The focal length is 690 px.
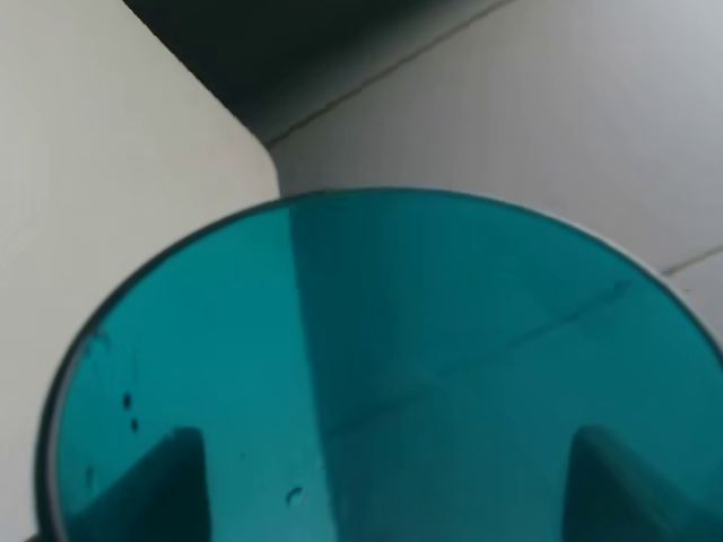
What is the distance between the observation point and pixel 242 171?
58.5 cm

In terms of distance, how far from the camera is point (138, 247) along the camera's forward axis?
1.292ft

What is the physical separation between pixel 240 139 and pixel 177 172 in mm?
146

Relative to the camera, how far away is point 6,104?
1.141 ft

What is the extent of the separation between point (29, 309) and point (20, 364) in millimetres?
29

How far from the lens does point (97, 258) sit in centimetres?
35.6

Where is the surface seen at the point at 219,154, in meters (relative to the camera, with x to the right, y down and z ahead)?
(-0.117, -0.097, 0.560)

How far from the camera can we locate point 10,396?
0.268m

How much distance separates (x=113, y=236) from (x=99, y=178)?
0.038 meters

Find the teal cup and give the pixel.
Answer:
(384, 373)

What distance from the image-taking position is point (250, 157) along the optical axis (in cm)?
61.7

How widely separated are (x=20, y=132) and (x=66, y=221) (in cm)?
5.0

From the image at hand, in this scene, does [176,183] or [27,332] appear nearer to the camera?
[27,332]

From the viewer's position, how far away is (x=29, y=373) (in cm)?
28.2

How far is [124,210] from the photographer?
0.399 metres

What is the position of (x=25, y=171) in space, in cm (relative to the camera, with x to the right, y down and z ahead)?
(-16.5, -5.0, 33.8)

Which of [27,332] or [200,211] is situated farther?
[200,211]
